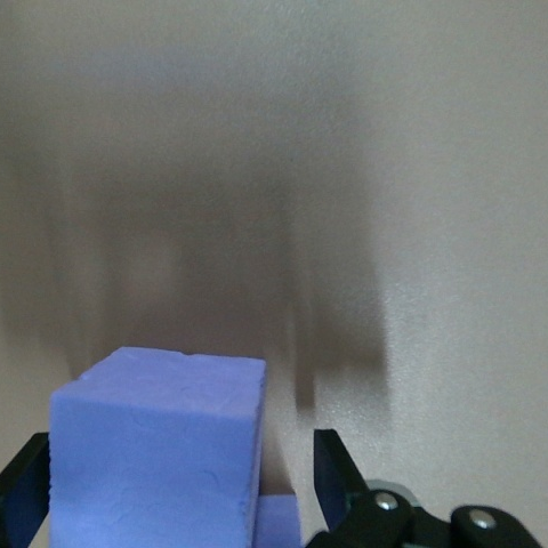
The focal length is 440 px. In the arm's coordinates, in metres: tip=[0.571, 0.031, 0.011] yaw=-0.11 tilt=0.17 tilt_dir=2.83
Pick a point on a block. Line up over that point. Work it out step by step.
Block: pixel (156, 433)
Spot straight below the gripper: (187, 436)
Error right in the picture ≈ 0.003 m
Error up in the picture ≈ 0.024 m
Picture right, in the arm's axes = (cos(yaw), sin(yaw)) = (cos(-0.11), sin(-0.11)) = (0.994, -0.110)
Picture up, in the arm's axes = (-sin(yaw), cos(yaw)) = (0.110, 0.994)
Move = error right · picture right + error up · picture up = 0.003 · (0.994, -0.110) + 0.024 · (0.110, 0.994) = (0.006, 0.024) m
Target = tip + move = (0.571, 0.031) + (0.006, 0.024) = (0.577, 0.055) m
Length of the move = √(0.006² + 0.024²) = 0.025 m
Lined up before the move (within 0.02 m)? 0.025 ≥ 0.02, so no
